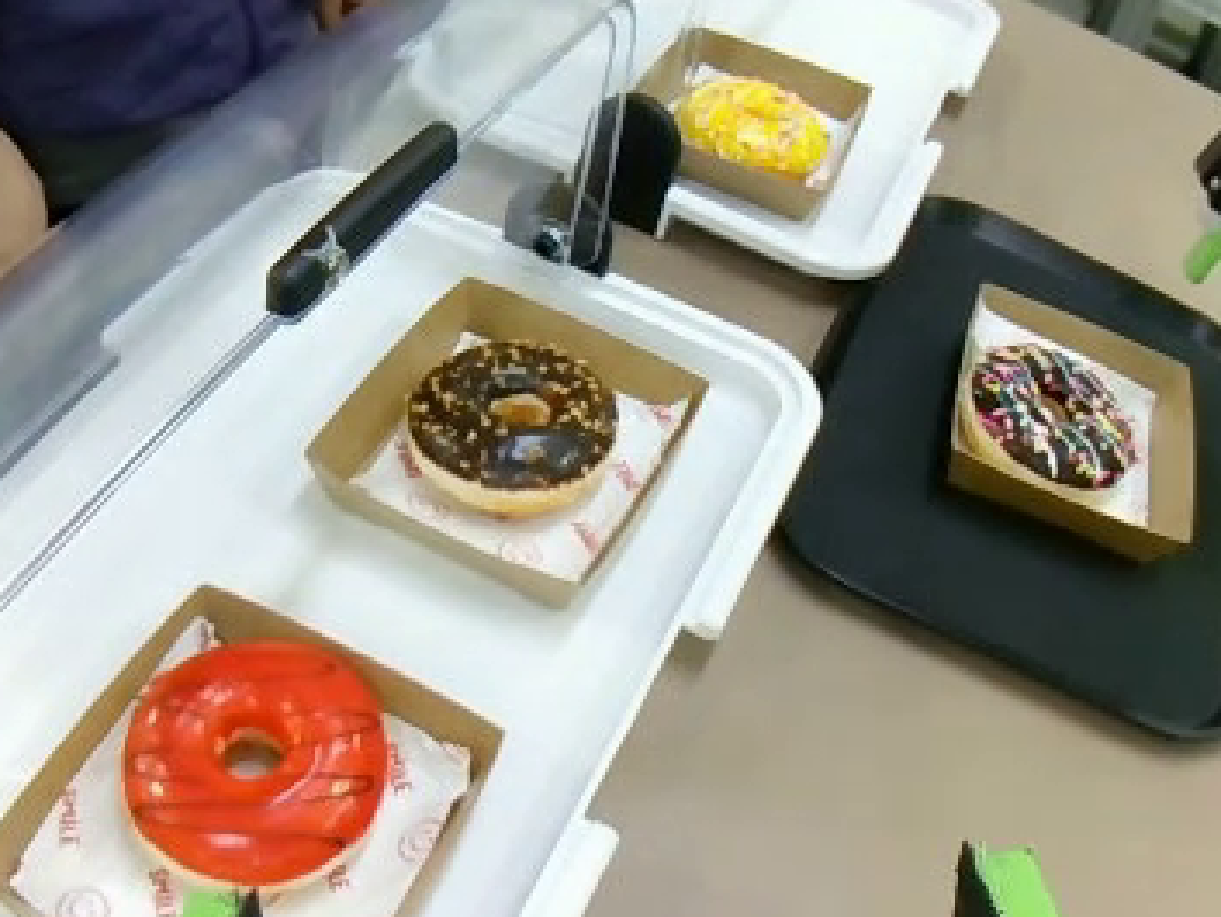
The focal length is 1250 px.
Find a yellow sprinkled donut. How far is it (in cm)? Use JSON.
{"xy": [745, 122], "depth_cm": 72.8}
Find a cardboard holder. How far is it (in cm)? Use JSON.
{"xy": [1160, 375], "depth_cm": 64.6}
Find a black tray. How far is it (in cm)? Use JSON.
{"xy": [1153, 641], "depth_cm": 55.7}
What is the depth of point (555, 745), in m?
0.47
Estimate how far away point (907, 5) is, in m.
0.95
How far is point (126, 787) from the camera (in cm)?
41.1
